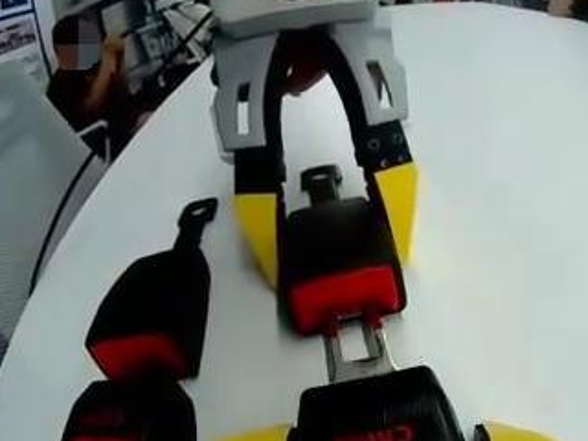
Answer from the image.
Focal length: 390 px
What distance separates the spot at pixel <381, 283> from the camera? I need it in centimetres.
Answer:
15.4 centimetres
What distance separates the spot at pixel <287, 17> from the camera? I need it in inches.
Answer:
6.5 inches
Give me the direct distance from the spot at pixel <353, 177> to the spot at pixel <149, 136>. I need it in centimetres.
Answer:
35.8 centimetres
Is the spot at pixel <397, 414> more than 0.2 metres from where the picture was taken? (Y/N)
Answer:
N
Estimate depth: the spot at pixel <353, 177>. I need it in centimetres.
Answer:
27.7 centimetres
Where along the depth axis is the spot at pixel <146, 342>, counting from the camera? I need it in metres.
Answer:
0.153 metres
